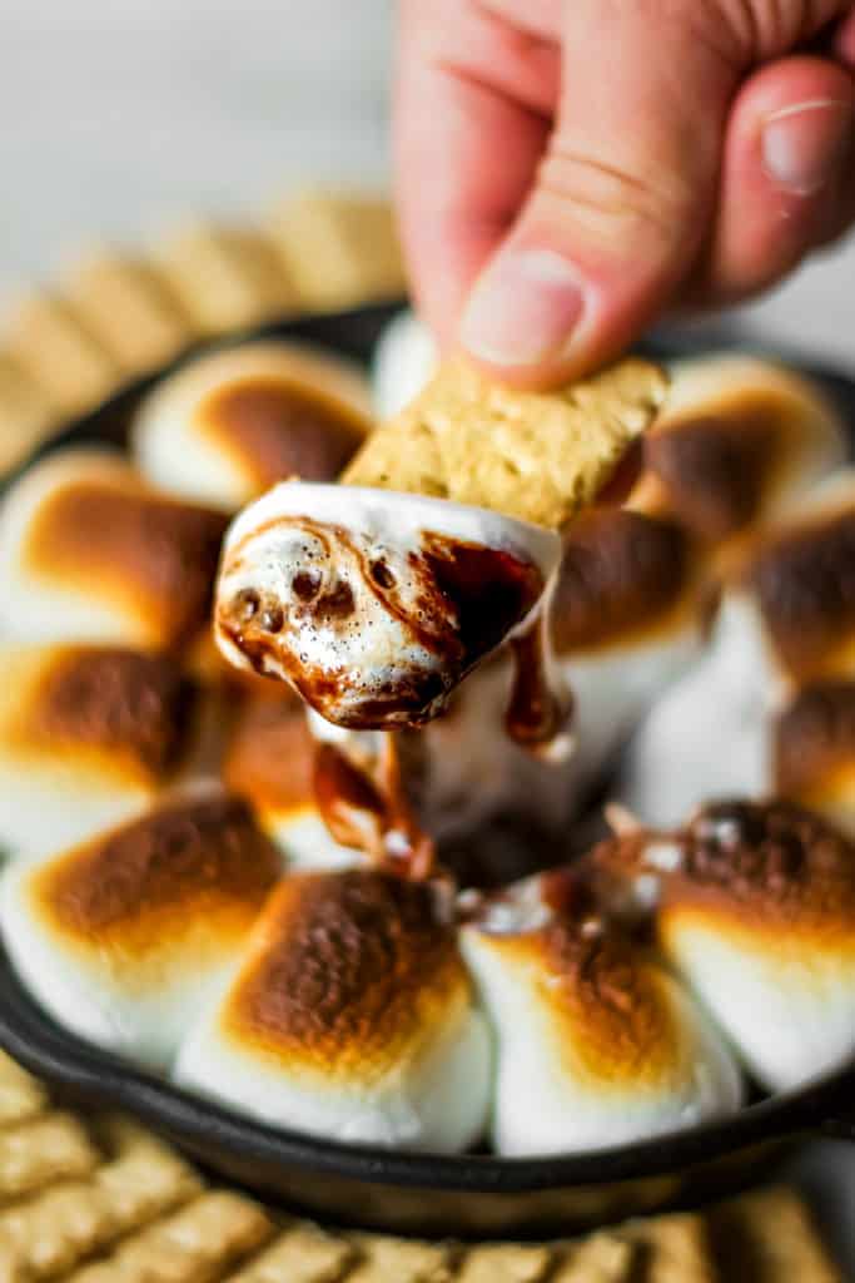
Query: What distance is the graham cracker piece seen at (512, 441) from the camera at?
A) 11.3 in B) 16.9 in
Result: A
